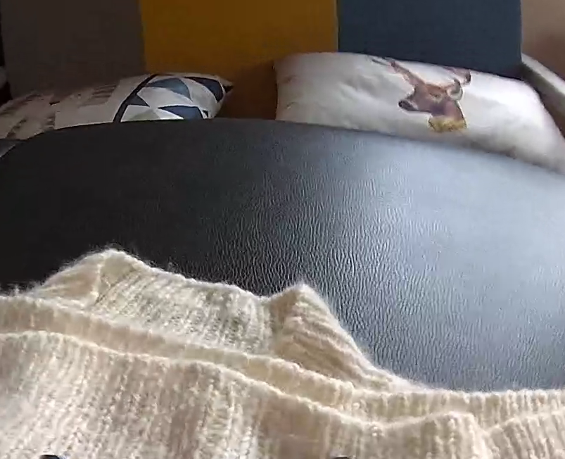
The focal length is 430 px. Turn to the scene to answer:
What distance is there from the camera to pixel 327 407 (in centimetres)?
11.7

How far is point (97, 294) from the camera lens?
164mm

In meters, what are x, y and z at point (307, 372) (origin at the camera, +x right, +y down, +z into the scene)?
(0.008, 0.044, 0.130)

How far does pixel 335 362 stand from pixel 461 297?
0.081m

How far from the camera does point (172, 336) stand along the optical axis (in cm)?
13.9

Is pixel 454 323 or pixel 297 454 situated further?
pixel 454 323

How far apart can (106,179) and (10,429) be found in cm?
20.6

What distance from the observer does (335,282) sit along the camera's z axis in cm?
19.1

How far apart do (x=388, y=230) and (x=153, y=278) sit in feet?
0.398

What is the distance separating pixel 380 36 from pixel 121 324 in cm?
79.6

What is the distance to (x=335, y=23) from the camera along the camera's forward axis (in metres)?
0.773

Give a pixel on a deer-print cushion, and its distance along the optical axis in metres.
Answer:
(427, 95), 0.634 metres

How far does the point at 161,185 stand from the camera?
0.269 meters

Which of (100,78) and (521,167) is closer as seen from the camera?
(521,167)

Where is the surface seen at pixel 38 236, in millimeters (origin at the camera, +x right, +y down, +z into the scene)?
(-143, -2, 229)

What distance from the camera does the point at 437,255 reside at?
0.209 metres

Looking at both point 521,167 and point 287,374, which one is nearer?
point 287,374

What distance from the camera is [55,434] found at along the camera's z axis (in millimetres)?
101
